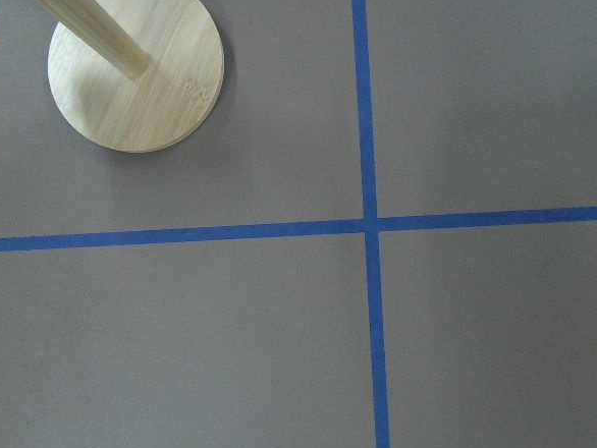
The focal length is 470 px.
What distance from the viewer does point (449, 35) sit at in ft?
1.115

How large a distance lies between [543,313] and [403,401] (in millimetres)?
117

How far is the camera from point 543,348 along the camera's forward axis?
33.5 centimetres

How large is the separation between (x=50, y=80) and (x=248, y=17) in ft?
0.489

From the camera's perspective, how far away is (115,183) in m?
0.349

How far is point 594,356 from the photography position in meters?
0.334

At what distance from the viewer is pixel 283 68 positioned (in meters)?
0.344

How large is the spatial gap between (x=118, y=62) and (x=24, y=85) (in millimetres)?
97

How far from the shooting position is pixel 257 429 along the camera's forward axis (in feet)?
1.125

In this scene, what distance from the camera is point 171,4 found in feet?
1.098

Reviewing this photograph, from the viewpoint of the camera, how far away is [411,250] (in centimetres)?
33.9

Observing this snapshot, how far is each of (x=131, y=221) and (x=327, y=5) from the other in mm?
212

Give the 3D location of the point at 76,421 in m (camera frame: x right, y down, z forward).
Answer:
(-0.164, 0.146, 0.349)

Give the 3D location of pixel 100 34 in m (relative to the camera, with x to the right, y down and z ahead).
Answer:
(-0.113, -0.108, 0.269)

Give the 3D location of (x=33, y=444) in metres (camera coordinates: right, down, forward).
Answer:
(-0.198, 0.165, 0.350)

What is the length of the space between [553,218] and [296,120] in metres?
0.195

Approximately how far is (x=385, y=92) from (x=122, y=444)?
0.321 metres

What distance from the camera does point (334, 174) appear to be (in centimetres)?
34.2
